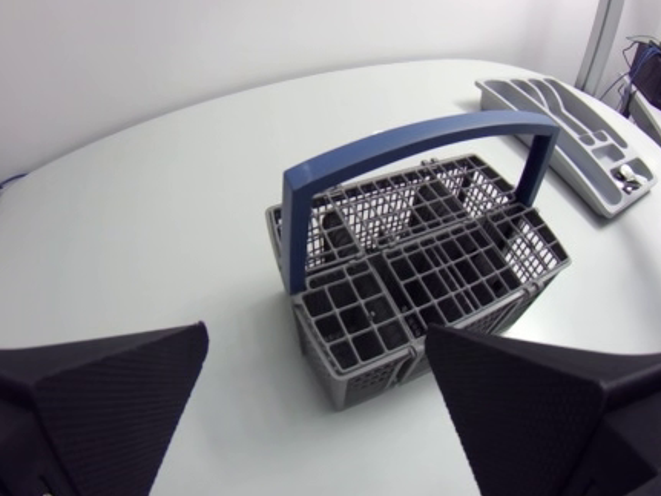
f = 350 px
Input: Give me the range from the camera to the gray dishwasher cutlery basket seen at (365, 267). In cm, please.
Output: About 23.9 centimeters from the camera.
